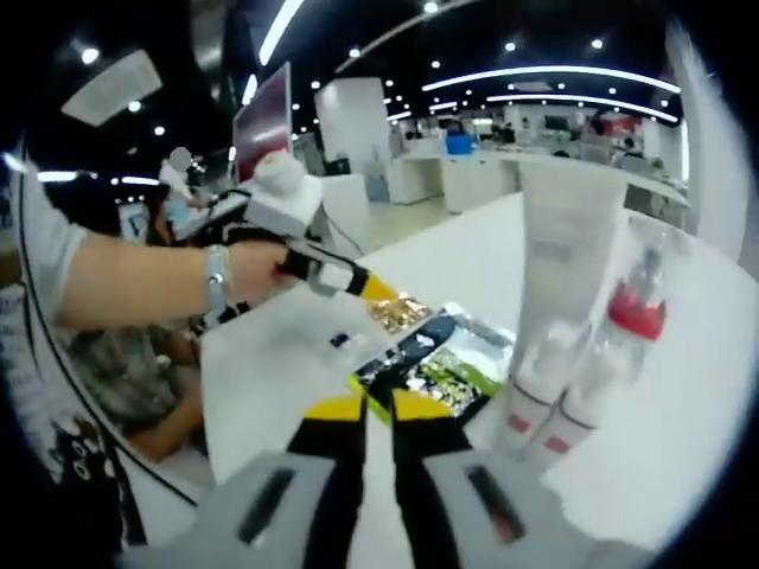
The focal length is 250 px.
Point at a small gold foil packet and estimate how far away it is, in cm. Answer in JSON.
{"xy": [399, 314], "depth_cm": 31.1}
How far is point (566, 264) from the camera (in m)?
0.101
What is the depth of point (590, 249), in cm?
8.9
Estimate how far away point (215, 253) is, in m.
0.211
